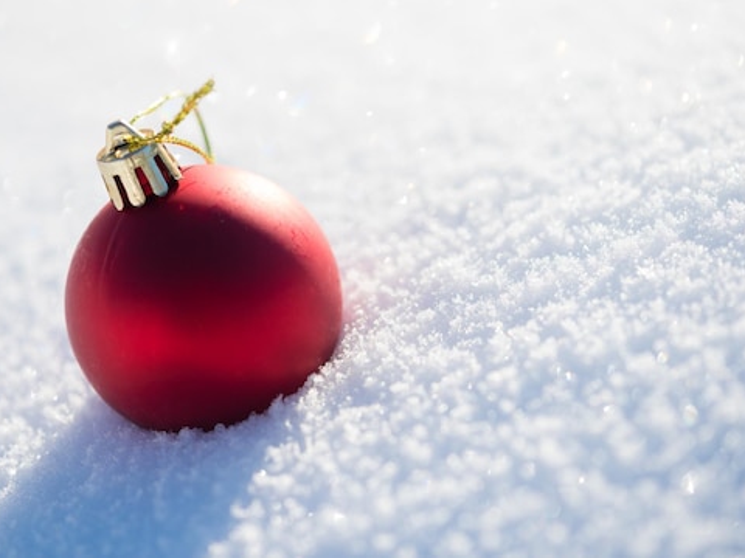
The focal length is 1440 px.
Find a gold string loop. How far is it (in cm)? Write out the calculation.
Pixel: (174, 123)
Endpoints: (126, 141), (213, 89)
Span in pixels = √((213 − 126)² + (141 − 89)²) = 101 px
Physical span ≈ 2.2 cm
Distance = focal length × physical span ÷ span in pixels = 1440 × 2.2 ÷ 101 = 31.4 cm
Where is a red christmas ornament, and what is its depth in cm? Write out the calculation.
Pixel: (196, 287)
Endpoints: (134, 120), (246, 417)
Span in pixels = √((246 − 134)² + (417 − 120)²) = 317 px
Physical span ≈ 6.8 cm
Distance = focal length × physical span ÷ span in pixels = 1440 × 6.8 ÷ 317 = 30.9 cm
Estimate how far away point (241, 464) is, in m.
0.308
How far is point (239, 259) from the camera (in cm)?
30.1
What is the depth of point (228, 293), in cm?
30.0
